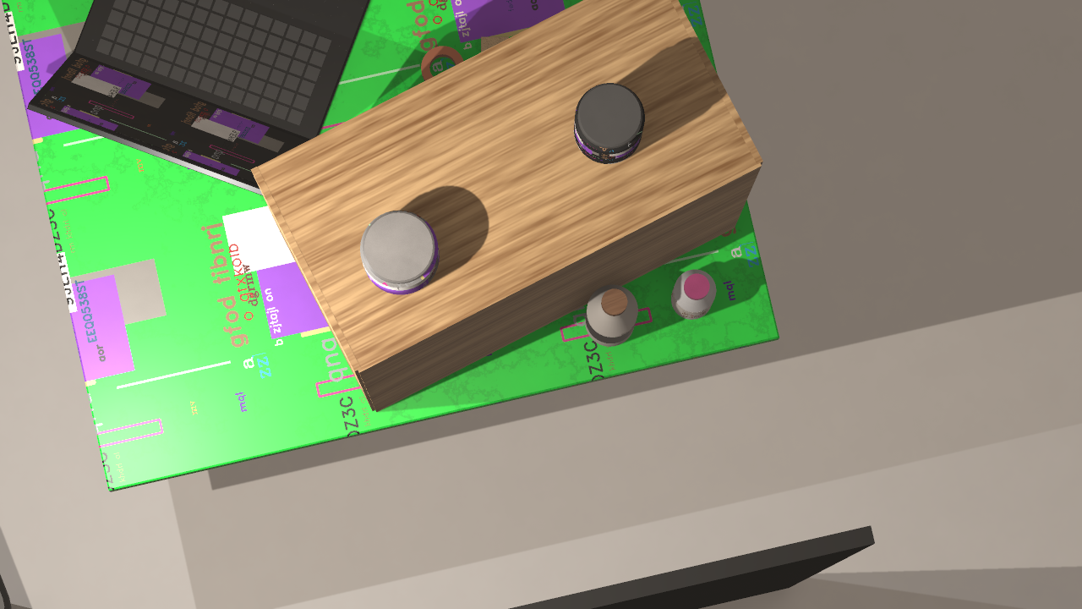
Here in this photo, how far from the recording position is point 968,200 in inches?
229.52

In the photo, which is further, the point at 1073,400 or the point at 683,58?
the point at 1073,400

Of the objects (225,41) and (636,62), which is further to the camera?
(225,41)

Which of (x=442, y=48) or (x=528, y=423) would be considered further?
(x=528, y=423)

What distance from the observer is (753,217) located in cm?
582.5

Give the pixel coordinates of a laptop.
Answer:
[205,78]

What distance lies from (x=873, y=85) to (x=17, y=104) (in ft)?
4.059

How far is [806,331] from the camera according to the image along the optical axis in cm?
580.8

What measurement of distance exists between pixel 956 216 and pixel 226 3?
137.2 cm

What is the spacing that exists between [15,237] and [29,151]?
0.125 metres

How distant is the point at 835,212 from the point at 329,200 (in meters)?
1.625

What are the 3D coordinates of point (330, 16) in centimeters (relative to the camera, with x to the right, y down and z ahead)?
(-25.4, -34.9, 489.7)

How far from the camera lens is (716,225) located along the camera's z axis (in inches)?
186.51

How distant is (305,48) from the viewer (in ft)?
16.048

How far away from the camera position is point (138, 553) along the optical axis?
18.927 feet

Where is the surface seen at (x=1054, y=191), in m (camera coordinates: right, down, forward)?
(0.741, -0.163, 5.832)

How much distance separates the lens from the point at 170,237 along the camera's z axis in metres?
4.880

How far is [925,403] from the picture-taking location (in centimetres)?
579.9
